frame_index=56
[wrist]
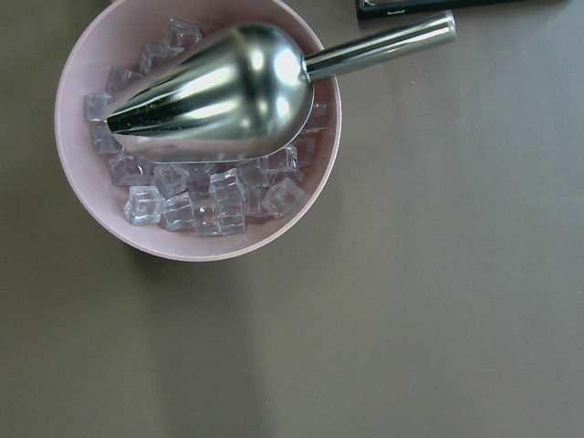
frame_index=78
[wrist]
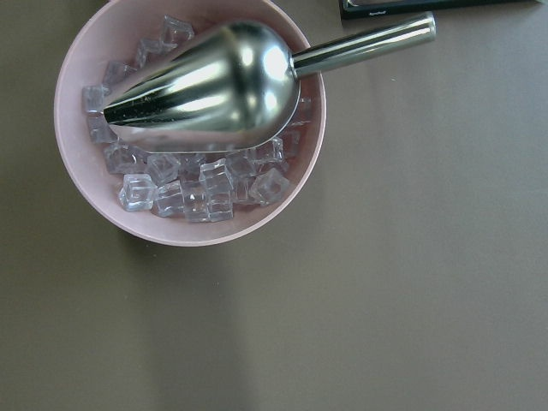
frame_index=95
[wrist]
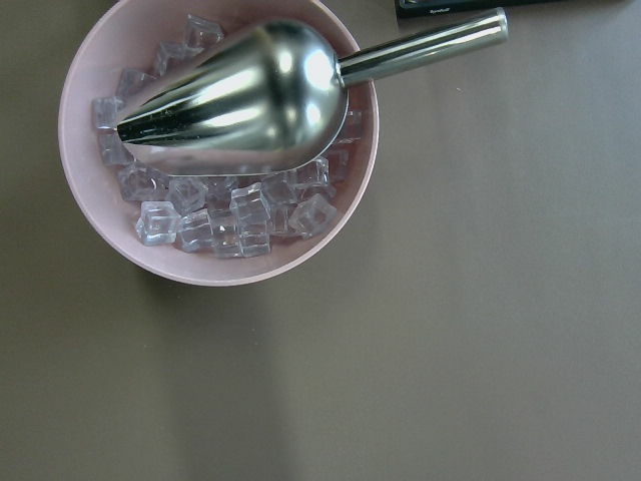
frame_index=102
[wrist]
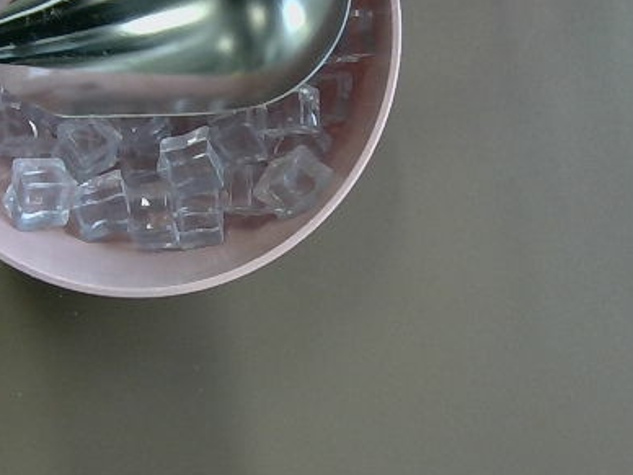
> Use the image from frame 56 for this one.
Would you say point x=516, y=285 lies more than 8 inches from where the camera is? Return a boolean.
true
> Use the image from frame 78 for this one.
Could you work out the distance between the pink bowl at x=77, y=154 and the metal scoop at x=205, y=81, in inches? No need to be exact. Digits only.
5
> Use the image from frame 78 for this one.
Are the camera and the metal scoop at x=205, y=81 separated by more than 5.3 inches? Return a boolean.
true
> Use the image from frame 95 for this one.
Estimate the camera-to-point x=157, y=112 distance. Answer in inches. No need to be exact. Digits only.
11
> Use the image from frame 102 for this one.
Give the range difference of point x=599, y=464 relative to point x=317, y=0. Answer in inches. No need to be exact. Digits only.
4
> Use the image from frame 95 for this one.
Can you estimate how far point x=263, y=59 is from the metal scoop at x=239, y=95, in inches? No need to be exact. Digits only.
1
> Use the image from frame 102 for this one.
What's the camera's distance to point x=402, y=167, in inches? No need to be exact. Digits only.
15
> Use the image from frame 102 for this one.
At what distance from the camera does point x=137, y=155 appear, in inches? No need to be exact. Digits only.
13
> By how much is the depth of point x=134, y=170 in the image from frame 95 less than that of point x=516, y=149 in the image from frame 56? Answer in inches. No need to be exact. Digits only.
2
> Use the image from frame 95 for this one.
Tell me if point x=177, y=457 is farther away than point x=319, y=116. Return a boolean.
true
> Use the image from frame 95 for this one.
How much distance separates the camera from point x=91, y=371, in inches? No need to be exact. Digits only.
15
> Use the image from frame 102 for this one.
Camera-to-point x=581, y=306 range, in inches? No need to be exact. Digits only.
15
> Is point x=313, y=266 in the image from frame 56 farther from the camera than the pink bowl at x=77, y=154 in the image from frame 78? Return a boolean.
true
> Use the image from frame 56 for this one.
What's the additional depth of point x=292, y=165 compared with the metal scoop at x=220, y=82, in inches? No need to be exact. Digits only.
2
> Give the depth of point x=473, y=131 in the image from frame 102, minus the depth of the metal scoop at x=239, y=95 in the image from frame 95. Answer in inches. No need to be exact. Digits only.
4
